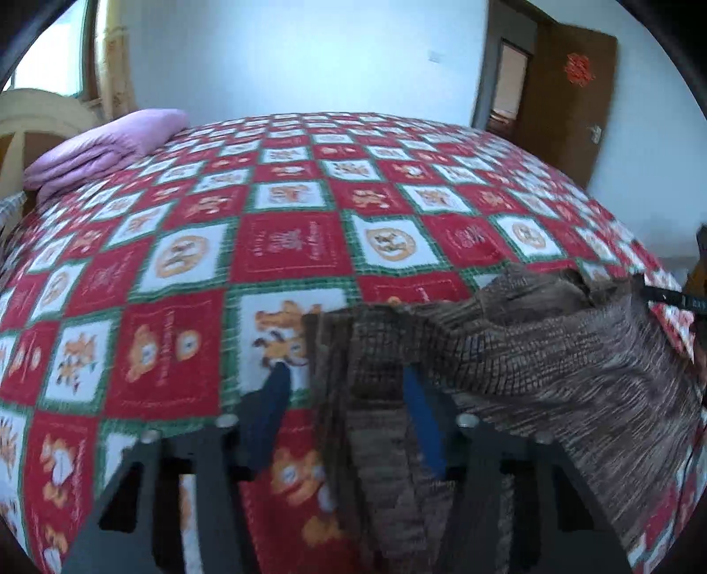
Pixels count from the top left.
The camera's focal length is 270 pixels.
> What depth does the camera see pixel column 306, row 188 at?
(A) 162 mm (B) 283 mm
(B) 283 mm
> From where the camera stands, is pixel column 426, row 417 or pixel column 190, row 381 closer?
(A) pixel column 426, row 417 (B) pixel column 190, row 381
(A) pixel column 426, row 417
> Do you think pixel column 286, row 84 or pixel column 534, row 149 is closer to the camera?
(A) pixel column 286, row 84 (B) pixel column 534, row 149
(A) pixel column 286, row 84
